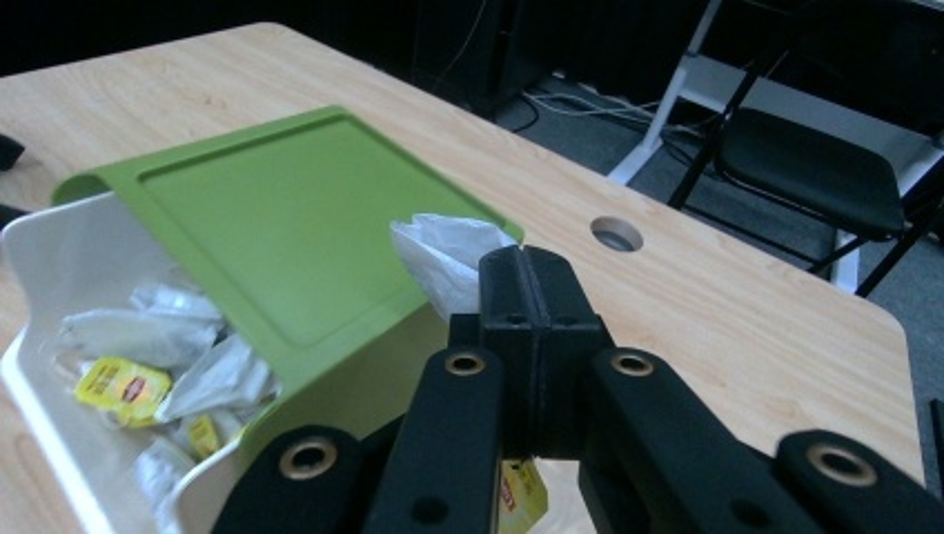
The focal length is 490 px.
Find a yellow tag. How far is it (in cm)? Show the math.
Pixel: (123, 386)
Opposite edges: (113, 410), (133, 361)
Span in the image = sqrt((133 - 113)^2 + (410 - 361)^2) = 53 px
Physical span: about 2.5 cm
Depth = focal length * physical span / span in the image = 490 * 2.5 / 53 = 23.1 cm
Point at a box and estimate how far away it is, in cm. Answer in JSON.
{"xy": [261, 205], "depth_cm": 20.2}
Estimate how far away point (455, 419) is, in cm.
6.1
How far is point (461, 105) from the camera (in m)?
1.696
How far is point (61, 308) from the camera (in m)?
0.210
